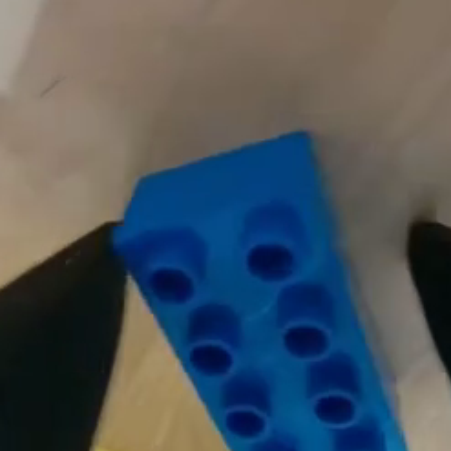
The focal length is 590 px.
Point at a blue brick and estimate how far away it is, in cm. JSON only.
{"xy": [225, 240], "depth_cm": 9.0}
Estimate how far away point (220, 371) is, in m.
0.099
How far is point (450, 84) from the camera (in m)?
0.095
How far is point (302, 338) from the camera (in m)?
0.097
